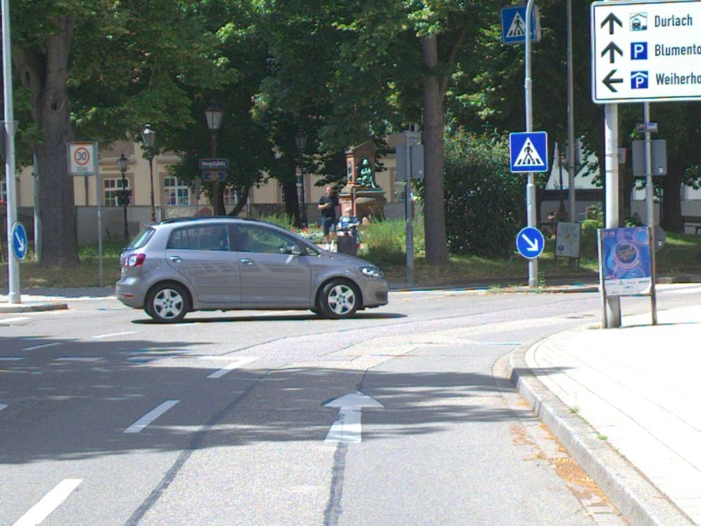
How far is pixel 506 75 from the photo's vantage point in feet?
203

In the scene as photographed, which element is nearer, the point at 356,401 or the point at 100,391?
the point at 356,401

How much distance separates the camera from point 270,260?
3509cm

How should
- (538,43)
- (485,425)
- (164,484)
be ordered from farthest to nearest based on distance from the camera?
(538,43)
(485,425)
(164,484)

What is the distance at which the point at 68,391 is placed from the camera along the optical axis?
2035cm

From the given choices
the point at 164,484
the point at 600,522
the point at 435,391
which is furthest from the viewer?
the point at 435,391

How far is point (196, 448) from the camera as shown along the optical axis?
15.1 metres

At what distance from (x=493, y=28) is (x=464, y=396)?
3450cm

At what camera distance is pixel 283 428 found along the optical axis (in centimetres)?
1648

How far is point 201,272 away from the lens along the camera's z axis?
1378 inches

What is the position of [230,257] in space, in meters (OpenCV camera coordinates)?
(-1.81, -0.09, 35.09)

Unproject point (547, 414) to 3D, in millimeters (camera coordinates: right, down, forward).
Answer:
(1515, 1153, 17858)

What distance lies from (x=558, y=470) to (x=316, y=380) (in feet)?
27.1

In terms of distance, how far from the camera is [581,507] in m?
11.9

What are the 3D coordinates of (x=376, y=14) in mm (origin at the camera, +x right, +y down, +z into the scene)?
(600, -5687, 53614)

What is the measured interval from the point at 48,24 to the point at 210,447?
34.4 meters

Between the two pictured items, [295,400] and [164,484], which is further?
[295,400]

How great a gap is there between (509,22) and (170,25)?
7.70 meters

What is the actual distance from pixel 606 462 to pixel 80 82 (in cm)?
3780

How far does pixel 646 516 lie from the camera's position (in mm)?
11197

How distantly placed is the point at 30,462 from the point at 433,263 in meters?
37.5

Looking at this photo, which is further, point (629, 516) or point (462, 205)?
point (462, 205)

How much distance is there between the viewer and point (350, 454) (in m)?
14.8
